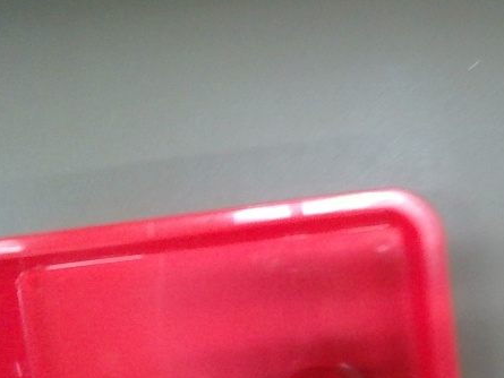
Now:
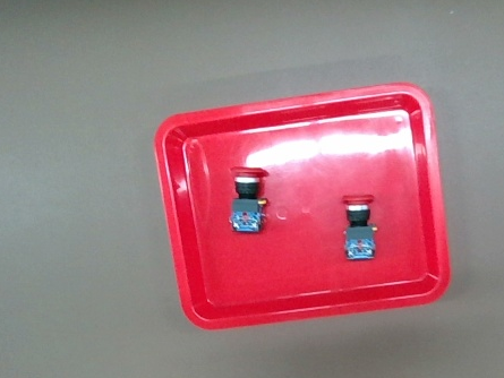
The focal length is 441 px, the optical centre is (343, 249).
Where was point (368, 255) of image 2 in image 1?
out of view
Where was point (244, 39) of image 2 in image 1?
[121, 107]
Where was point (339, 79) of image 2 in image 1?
[282, 175]
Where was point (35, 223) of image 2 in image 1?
out of view
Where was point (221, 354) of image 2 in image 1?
out of view
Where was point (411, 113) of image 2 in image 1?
[407, 234]
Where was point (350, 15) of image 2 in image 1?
[301, 68]
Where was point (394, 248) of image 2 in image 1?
out of view
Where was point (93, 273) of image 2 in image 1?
out of view
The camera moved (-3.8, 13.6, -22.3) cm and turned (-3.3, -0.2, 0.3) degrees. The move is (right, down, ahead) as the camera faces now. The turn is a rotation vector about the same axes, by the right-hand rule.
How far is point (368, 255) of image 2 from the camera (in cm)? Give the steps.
Same point in image 1: out of view, so can't triangulate
Estimated depth ≈ 52.8 cm
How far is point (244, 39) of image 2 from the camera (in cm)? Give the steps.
Same point in image 1: (121, 107)
Lens distortion: small
Without the rotation = (121, 107) rotated by (3.3, 0.2, -0.3) degrees = (118, 80)
Shift in x = 118 - 244 = -126 px
Pixels from centre = 118 - 343 = -225 px
Depth = (focal length × move right - pixels from centre × move ahead) / shift = (441 × (-3.8) - (-225) × (-22.3)) / (-126) = (-1675.8 - 5017.5) / (-126) = -6693.3 / (-126) = 53.1 cm
